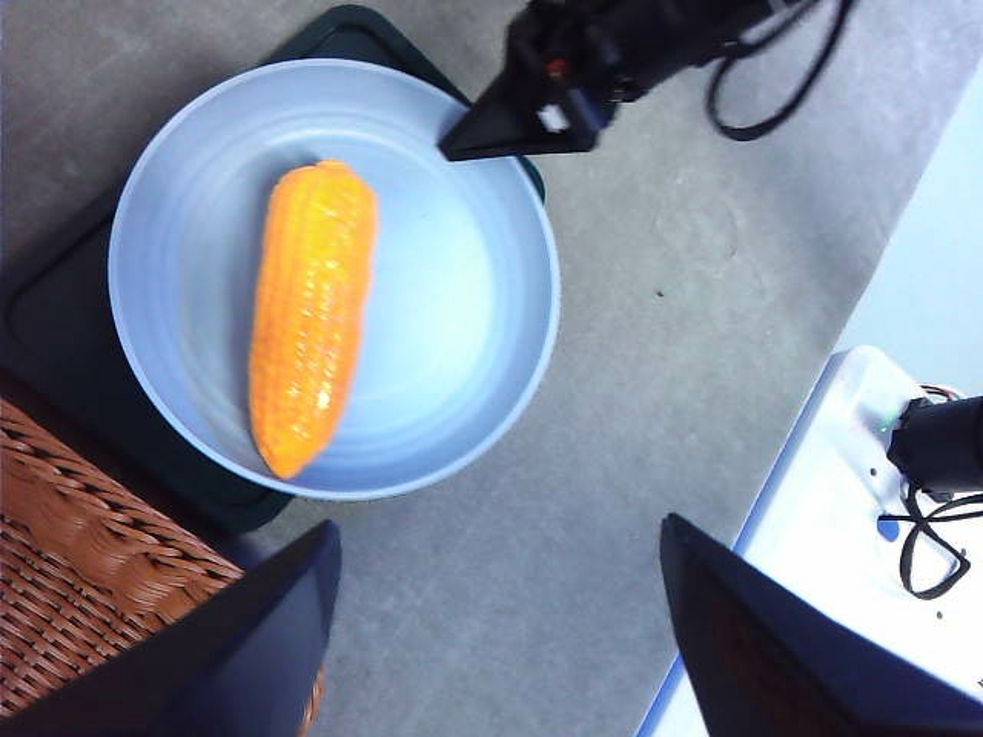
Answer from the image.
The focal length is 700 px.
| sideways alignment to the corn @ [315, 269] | Left by 8.2cm. |
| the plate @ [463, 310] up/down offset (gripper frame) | Down by 3.0cm. |
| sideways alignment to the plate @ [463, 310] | Left by 2.3cm. |
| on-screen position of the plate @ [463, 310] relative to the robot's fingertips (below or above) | Above. |
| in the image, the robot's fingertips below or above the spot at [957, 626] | Above. |
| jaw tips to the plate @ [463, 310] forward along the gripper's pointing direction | 25.6cm. |
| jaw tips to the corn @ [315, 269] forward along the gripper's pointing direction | 19.4cm. |
